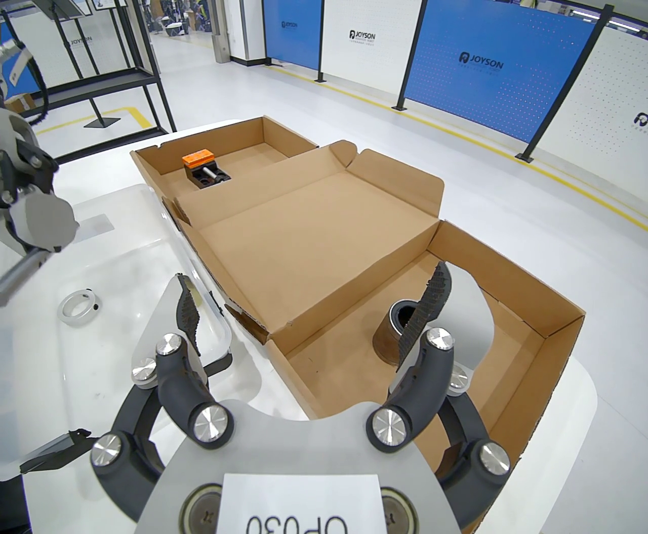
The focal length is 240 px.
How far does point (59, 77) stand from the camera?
112.96 inches

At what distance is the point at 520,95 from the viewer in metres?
1.96

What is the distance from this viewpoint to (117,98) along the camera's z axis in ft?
9.81

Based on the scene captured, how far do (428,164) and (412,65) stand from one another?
4.770 feet

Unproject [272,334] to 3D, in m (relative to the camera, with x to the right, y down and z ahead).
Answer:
(-0.037, 0.075, 0.249)

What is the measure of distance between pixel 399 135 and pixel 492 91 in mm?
958

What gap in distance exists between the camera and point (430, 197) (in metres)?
0.37

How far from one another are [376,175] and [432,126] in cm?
267.3

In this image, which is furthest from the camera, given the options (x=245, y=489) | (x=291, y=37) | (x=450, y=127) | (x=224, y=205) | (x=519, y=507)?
(x=291, y=37)

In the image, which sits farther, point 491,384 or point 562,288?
point 562,288

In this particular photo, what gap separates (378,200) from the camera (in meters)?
0.40

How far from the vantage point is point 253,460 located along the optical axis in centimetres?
5.4

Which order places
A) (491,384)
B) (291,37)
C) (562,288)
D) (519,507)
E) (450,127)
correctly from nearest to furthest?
1. (519,507)
2. (491,384)
3. (562,288)
4. (450,127)
5. (291,37)

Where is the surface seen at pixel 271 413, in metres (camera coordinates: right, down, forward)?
(-0.039, 0.162, 0.257)

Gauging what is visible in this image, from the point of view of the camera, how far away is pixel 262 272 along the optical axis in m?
0.30

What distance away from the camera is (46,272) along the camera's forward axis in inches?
14.28

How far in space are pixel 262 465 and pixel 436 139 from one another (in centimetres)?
282.8

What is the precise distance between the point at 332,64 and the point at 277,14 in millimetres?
1246

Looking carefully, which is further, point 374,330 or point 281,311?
point 374,330

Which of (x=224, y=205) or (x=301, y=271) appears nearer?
(x=301, y=271)

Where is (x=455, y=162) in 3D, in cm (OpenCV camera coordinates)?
(126.2, -84.0, 200.2)

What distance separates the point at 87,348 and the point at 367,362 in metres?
0.34

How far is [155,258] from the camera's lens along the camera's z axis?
1.267 feet
